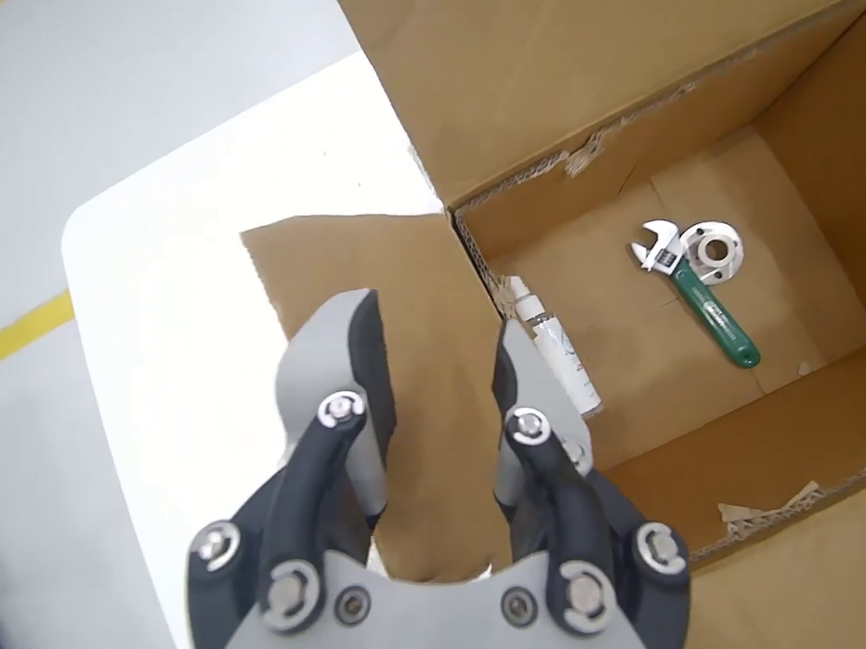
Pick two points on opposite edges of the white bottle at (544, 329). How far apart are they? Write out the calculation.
Physical size ~ 13.6 cm
Edges: (513, 276), (594, 413)
Apparent size = sqrt((594 - 513)**2 + (413 - 276)**2) = 159 px
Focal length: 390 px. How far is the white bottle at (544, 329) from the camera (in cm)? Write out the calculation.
Distance from the camera = focal length * physical size / apparent size = 390 * 13.6 / 159 = 33.4 cm
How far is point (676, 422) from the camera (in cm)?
34.7
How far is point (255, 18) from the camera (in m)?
1.139
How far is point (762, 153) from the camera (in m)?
0.342
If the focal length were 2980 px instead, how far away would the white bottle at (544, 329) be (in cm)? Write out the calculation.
Distance from the camera = focal length * physical size / apparent size = 2980 * 13.6 / 159 = 254.9 cm
